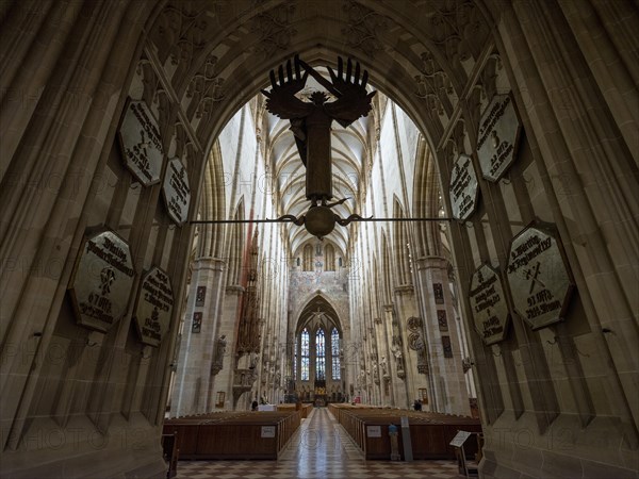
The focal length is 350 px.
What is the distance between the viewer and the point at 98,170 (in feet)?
11.3

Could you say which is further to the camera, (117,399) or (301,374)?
(301,374)

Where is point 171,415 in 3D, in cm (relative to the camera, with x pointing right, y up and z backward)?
(-496, -593, -1183)

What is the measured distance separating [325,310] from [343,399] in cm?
1167

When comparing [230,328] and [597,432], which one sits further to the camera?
[230,328]

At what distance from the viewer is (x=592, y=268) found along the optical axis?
2.81m

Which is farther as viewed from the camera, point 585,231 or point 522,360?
point 522,360

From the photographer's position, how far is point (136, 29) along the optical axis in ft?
13.4

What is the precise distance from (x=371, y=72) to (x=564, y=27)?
3.96m

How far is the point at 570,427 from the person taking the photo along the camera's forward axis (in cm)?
312

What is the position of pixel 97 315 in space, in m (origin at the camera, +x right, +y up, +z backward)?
(-2.17, -0.74, -3.43)

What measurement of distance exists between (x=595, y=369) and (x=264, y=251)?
2179 cm

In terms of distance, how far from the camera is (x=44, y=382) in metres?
2.96

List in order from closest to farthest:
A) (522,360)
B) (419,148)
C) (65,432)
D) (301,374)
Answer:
(65,432), (522,360), (419,148), (301,374)

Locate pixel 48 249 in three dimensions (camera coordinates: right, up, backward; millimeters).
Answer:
(-2207, -82, -2863)

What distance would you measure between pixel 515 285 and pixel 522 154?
1.45 metres

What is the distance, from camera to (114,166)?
394cm

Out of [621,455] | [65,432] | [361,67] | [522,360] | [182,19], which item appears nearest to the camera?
[621,455]

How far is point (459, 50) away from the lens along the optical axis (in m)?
5.32

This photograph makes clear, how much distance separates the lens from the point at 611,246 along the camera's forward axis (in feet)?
8.97

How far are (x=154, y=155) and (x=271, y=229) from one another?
22.7 metres

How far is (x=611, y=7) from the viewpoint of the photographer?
3.19 m

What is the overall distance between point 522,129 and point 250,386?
1502cm
